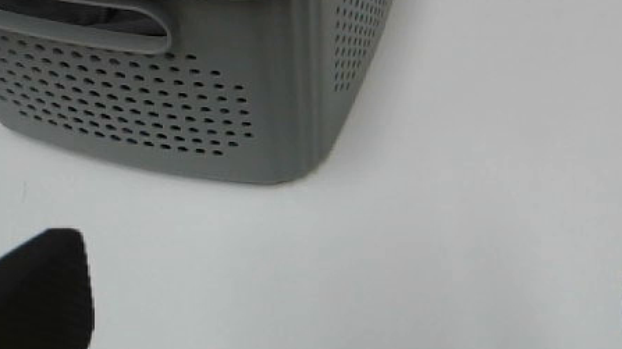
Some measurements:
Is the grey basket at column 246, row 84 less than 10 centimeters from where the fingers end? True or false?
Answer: False
